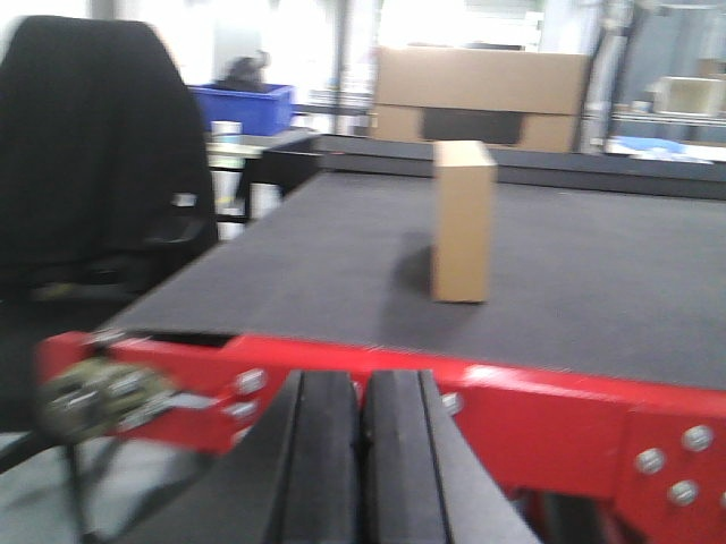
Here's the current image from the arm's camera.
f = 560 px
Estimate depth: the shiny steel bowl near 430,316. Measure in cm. not visible
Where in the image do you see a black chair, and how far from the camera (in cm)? 92,170, 106.2 cm
